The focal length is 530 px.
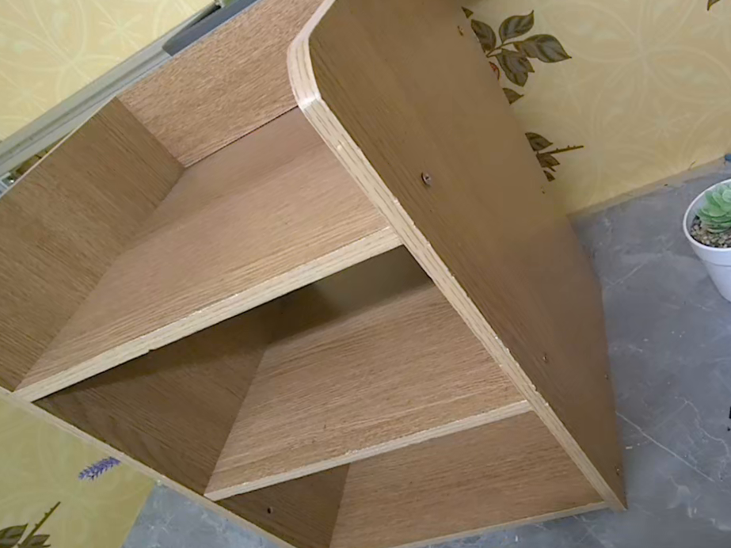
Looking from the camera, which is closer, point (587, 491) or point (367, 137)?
point (367, 137)

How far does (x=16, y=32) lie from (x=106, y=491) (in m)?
0.578

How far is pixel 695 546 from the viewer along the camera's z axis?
349mm

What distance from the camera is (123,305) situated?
0.410 m

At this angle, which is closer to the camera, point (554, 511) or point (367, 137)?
point (367, 137)

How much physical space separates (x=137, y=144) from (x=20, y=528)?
548 mm

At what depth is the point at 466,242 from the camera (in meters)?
0.294

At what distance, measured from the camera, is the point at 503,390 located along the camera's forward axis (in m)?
0.342

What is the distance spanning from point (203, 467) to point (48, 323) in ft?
0.492

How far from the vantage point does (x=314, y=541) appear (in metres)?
0.550

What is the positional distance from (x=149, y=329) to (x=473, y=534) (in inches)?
11.98

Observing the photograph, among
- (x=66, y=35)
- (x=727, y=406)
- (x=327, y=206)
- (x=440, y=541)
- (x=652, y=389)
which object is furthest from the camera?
(x=66, y=35)

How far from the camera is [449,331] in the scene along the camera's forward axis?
1.371 ft

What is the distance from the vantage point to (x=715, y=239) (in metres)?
0.421

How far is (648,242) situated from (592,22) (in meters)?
0.244

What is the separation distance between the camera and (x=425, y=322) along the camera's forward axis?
44.5 centimetres

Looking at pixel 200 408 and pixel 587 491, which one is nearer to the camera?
pixel 587 491

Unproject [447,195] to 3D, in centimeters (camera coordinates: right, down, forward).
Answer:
(4.7, -4.0, 29.3)

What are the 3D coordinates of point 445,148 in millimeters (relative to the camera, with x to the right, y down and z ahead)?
(49, -68, 312)

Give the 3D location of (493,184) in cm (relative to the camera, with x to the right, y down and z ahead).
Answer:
(9.1, -5.8, 36.7)

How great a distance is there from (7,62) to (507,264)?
743mm

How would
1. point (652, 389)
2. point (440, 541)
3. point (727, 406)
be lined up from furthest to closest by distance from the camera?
point (440, 541), point (652, 389), point (727, 406)

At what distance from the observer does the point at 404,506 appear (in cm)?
52.8
